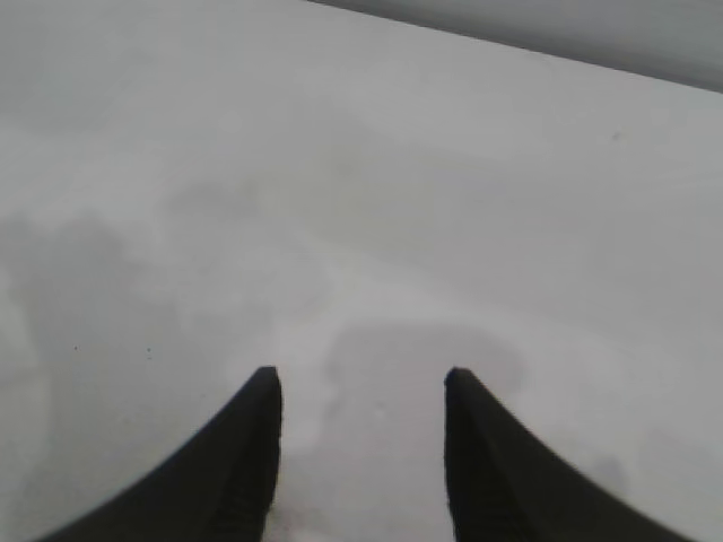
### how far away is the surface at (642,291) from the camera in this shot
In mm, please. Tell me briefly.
The surface at (642,291) is at a depth of 246 millimetres.

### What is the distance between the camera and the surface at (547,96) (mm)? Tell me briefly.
The surface at (547,96) has a depth from the camera of 285 millimetres.

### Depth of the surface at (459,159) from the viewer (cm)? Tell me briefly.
In this image, the depth of the surface at (459,159) is roughly 27.1 centimetres.

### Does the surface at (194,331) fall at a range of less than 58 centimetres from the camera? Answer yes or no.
Yes.

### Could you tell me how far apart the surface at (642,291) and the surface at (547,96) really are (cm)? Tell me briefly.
The distance from the surface at (642,291) to the surface at (547,96) is 10.5 centimetres.

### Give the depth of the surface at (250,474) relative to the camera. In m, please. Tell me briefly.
Along the camera's viewing axis, the surface at (250,474) is 0.092 metres out.

